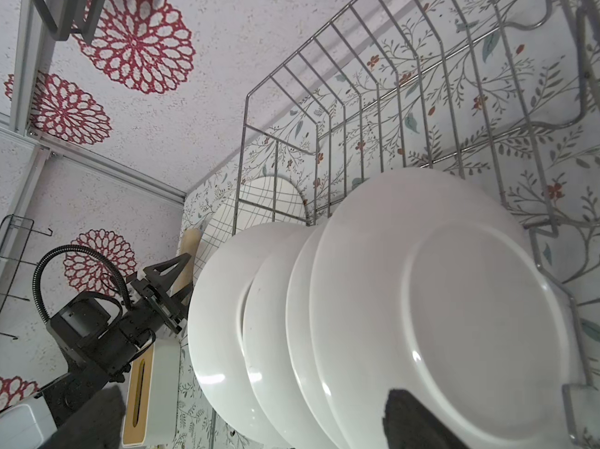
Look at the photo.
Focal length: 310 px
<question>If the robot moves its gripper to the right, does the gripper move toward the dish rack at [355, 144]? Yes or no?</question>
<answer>Yes.</answer>
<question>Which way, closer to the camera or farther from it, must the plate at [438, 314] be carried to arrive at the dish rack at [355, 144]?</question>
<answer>Farther.</answer>
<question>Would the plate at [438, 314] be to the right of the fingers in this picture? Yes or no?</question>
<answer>Yes.</answer>
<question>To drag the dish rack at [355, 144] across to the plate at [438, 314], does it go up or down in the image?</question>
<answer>Down.</answer>
